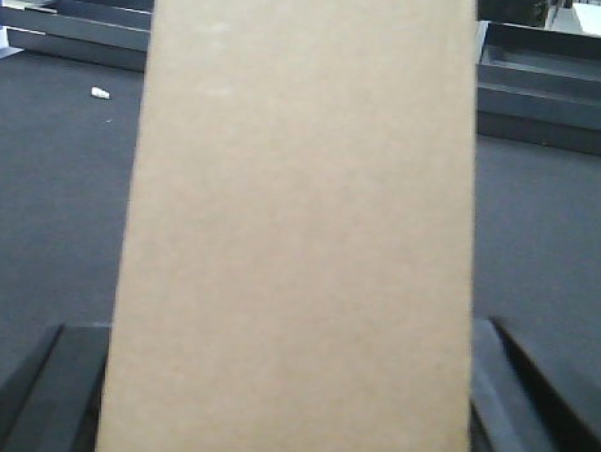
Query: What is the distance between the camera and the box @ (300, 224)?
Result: ~3.4 inches
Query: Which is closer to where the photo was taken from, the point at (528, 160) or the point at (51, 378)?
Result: The point at (51, 378)
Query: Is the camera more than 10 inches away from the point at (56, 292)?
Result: Yes
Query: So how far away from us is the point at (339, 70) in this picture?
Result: ~3.4 inches
